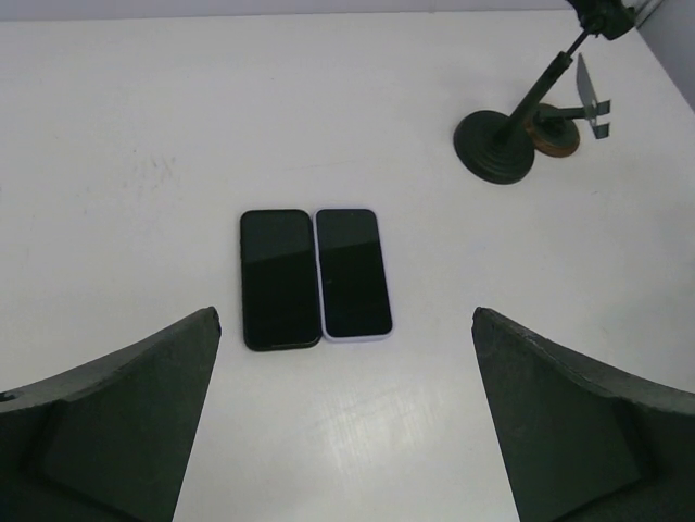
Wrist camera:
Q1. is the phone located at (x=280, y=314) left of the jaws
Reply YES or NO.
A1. YES

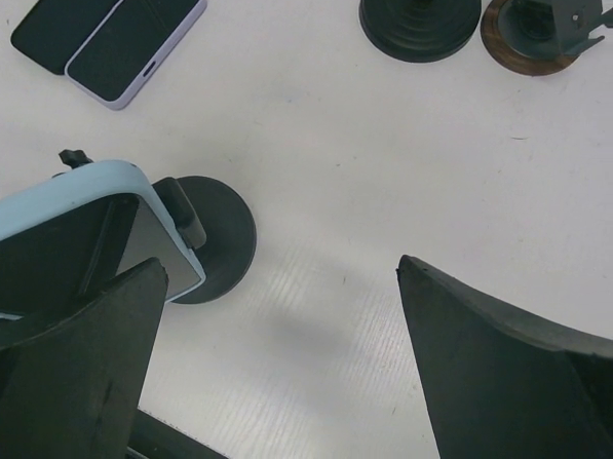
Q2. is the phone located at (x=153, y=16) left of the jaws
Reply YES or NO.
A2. YES

